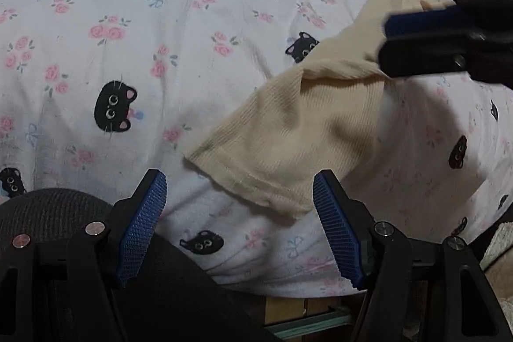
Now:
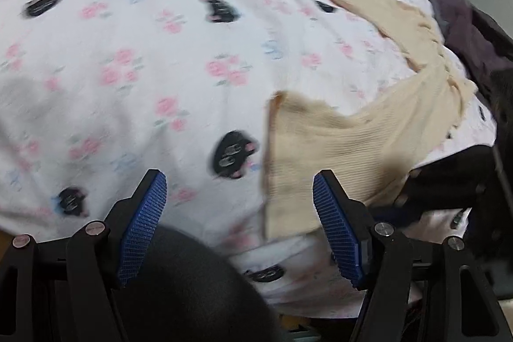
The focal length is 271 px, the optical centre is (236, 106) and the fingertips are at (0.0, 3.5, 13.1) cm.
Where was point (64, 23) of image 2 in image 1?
out of view
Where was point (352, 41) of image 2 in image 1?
out of view
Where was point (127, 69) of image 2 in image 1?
[21, 52]
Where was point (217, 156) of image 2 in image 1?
[102, 110]
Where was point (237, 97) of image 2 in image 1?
[113, 51]
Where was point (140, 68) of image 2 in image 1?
[32, 48]
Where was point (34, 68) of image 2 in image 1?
out of view
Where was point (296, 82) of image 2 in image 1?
[178, 22]
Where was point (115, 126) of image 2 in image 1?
[19, 102]
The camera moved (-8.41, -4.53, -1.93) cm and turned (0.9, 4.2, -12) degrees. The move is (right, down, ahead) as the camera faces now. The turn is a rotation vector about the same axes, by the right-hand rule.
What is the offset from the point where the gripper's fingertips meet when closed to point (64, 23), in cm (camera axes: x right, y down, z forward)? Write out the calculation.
In image 1: out of view, so can't triangulate
Depth by eye ≈ 15.0 cm
Right of the camera ≈ -11.6 cm
Down from the camera ≈ -5.6 cm
From the fingertips = (right, down, depth) − fingertips = (-11.6, -5.6, 15.0) − (0.0, 3.5, 13.1) = (-11.6, -9.1, 1.9) cm
Between the fingers? no
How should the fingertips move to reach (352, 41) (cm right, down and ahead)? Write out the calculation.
In image 1: out of view, so can't triangulate
Depth by eye ≈ 25.3 cm
Right of the camera ≈ 11.8 cm
Down from the camera ≈ -6.6 cm
From the fingertips = (right, down, depth) − fingertips = (11.8, -6.6, 25.3) − (0.0, 3.5, 13.1) = (11.8, -10.1, 12.2) cm
Between the fingers? no
